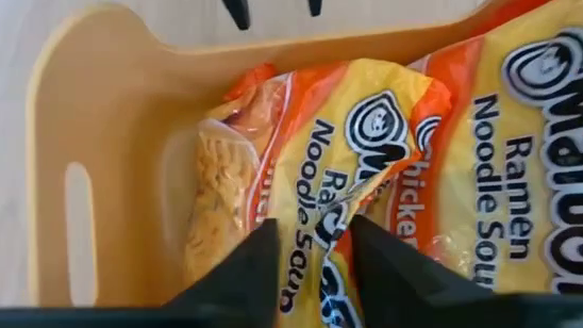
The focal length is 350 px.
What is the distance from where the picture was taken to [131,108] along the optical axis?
5.67 inches

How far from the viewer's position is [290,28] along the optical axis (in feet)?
0.665

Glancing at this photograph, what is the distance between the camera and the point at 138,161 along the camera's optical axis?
157 mm

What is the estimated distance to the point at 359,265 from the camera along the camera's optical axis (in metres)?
0.091

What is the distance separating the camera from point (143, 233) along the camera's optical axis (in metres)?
0.155

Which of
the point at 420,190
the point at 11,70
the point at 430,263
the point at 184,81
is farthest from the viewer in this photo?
the point at 11,70

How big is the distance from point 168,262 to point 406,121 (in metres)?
0.123

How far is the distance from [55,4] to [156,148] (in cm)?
10.9

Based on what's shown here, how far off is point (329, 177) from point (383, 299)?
0.045 metres

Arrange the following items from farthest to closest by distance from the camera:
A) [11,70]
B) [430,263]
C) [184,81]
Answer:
[11,70], [184,81], [430,263]

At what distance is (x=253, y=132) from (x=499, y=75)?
8.3 cm

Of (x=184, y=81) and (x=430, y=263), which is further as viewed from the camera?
(x=184, y=81)

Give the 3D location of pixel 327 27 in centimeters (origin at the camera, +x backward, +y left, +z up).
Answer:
(-20.5, -2.1, 7.9)

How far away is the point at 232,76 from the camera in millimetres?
156

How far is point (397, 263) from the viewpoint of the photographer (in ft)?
0.232

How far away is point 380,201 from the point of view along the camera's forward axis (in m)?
0.116

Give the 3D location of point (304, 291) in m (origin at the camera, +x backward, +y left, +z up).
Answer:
(-0.098, -0.004, -0.036)

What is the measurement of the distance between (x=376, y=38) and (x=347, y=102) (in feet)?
0.142

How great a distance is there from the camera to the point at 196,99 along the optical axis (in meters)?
0.166

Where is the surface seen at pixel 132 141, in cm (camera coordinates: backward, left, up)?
(-15.1, 7.0, 1.0)

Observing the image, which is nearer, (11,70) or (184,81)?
(184,81)

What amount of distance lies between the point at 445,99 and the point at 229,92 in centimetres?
9.0

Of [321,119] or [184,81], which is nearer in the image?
[321,119]
